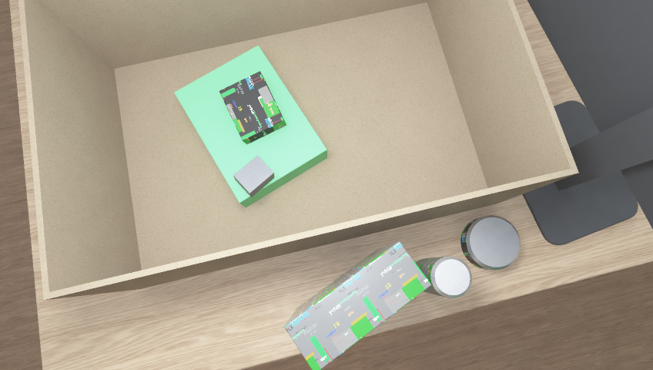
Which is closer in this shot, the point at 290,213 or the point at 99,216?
the point at 99,216

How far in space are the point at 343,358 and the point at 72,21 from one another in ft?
4.222

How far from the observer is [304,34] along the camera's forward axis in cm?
71.9

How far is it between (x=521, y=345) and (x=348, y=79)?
49.51 inches

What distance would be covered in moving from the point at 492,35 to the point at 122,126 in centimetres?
61.0

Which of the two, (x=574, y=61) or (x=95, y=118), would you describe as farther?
(x=95, y=118)

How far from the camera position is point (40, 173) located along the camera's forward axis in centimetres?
44.5

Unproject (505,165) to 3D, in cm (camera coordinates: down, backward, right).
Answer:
(-2.9, -58.4, 26.7)

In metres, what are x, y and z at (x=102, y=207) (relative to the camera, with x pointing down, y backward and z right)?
(0.032, -0.560, -0.320)

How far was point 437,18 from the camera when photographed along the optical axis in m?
0.702

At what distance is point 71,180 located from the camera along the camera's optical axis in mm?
501

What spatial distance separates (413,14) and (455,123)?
0.224 meters

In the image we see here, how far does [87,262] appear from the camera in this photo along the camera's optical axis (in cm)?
49.4

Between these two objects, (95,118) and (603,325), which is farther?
(603,325)

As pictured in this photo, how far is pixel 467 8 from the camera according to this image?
0.590 m

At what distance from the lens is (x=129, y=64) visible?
27.72 inches

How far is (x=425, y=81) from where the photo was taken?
700 mm

